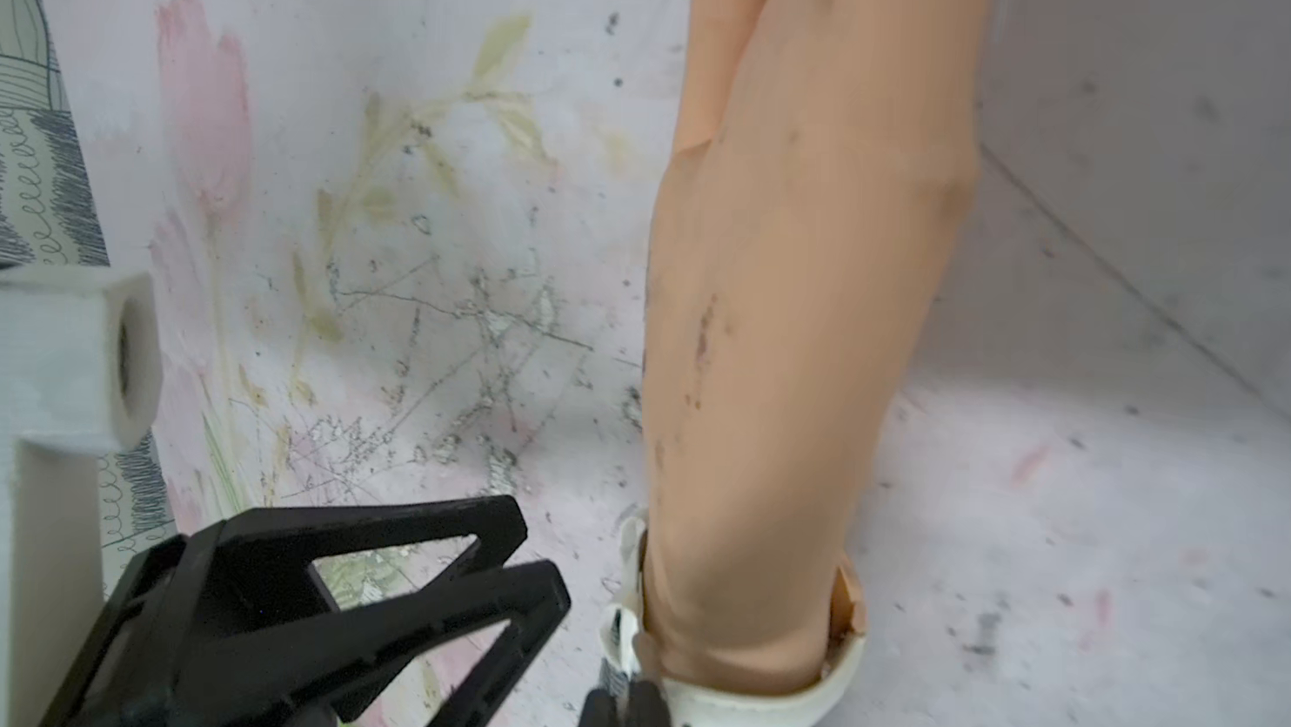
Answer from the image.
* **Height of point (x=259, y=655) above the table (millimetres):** 107
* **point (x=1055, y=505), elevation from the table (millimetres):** 0
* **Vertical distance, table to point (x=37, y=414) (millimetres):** 125
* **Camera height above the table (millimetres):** 141
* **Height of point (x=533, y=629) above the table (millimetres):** 55
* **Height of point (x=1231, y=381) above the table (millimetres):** 0
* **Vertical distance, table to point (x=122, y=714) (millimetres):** 127
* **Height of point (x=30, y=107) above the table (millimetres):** 16
